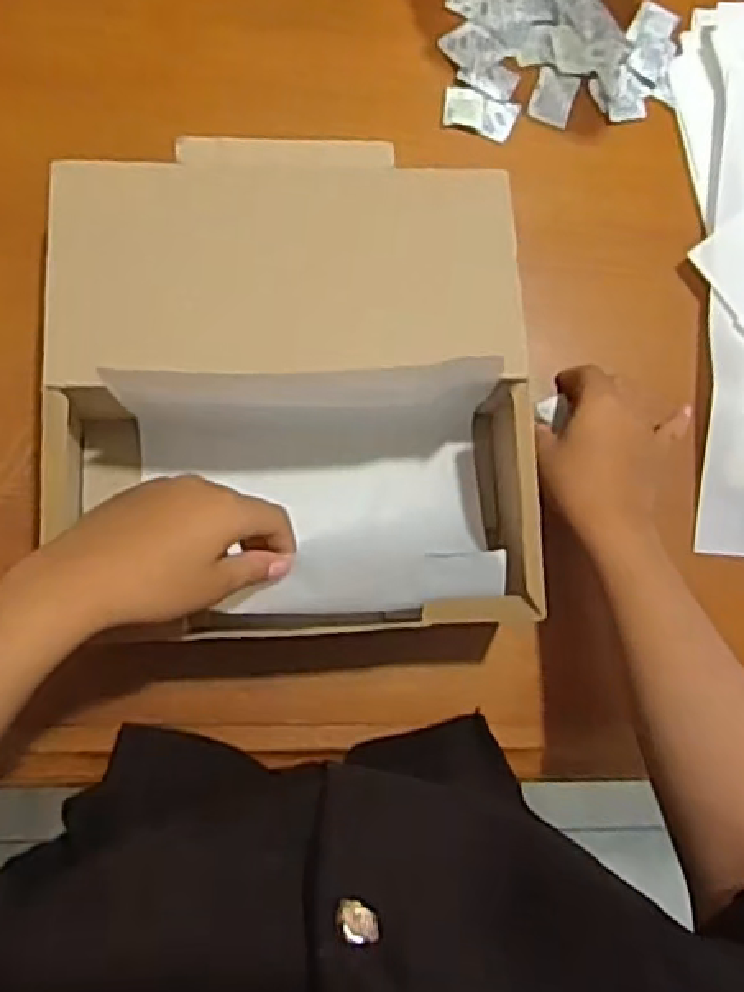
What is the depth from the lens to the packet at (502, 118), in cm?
65.3
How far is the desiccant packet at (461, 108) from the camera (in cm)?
65.1
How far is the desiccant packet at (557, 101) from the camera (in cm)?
66.4
